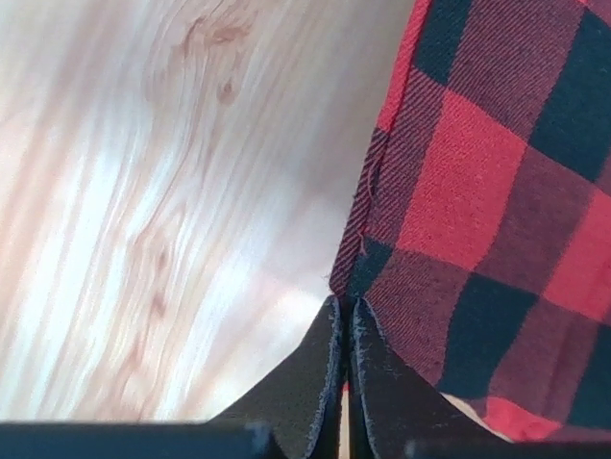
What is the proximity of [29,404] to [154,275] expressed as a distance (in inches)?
3.88

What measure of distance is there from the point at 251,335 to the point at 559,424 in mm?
132

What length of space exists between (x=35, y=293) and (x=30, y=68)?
96 mm

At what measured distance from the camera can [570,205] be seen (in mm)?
212

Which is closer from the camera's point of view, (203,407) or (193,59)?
(193,59)

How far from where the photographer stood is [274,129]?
0.233 meters

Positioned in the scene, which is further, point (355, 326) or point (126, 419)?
point (126, 419)

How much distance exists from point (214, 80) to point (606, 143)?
13.9 cm

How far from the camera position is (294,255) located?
0.824ft

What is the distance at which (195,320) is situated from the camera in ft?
0.884

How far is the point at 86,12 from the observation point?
0.742 ft

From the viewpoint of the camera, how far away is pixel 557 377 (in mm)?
239

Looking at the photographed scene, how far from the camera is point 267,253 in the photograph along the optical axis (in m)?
0.252

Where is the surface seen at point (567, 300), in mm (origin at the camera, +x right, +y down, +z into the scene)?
(99, 27, 228)

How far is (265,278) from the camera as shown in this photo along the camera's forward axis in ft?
0.843

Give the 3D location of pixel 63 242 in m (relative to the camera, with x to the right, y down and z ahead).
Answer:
(-0.099, 0.006, 0.263)

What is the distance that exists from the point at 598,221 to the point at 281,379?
6.48 inches

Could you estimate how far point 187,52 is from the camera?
0.743ft

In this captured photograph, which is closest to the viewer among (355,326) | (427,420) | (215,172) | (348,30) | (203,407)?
(427,420)

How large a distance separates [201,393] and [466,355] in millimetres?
125

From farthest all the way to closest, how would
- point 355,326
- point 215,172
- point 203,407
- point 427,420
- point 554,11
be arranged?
point 203,407, point 215,172, point 554,11, point 355,326, point 427,420

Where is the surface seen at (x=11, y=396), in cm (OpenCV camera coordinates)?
(-13.7, 7.8, 29.9)

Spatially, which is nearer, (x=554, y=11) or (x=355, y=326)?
(x=355, y=326)
